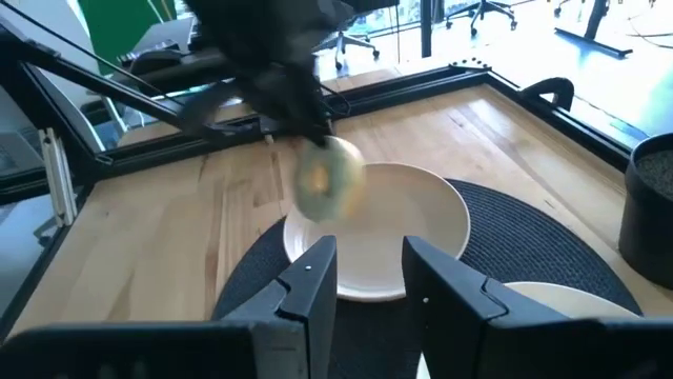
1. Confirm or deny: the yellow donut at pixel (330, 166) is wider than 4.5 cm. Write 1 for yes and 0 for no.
1
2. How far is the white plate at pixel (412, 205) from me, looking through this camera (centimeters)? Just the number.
40.8
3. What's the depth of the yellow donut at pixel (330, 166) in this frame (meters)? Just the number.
0.304
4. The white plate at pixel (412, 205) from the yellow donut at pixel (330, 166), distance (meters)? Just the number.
0.146
